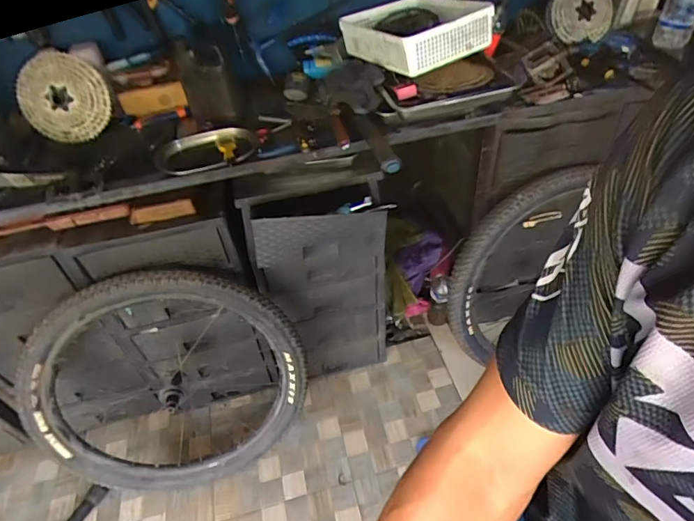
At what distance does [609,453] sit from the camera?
0.240 meters

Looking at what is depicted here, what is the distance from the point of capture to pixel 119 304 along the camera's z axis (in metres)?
1.037

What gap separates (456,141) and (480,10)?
47.6 cm

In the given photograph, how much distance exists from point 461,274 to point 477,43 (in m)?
0.562

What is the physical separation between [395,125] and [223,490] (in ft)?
3.635

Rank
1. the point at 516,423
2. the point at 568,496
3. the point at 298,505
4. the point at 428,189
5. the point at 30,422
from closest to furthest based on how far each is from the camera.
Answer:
the point at 516,423 < the point at 568,496 < the point at 30,422 < the point at 298,505 < the point at 428,189

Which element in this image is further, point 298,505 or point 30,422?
point 298,505

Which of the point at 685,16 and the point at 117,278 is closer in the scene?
the point at 117,278

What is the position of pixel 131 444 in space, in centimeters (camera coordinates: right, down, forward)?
(-68.1, 58.2, 147.7)

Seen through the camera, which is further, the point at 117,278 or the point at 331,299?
the point at 331,299

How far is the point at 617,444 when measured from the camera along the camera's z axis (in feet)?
0.757

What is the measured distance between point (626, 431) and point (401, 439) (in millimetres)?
1313

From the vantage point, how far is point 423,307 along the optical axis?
5.397 feet

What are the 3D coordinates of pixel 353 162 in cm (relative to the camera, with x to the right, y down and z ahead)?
(1.5, -23.4, 108.1)

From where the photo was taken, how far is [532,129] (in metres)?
1.062

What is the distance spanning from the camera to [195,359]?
1.340 m

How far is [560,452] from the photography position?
30.2 centimetres

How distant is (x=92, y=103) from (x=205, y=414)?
0.960 m

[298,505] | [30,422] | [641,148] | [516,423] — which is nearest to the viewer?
[641,148]

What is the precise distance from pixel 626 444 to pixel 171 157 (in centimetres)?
101.3

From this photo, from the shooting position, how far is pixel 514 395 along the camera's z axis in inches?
11.59

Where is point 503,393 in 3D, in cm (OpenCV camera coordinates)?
(10.3, 8.7, 29.9)

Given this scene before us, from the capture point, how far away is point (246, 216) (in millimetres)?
1091
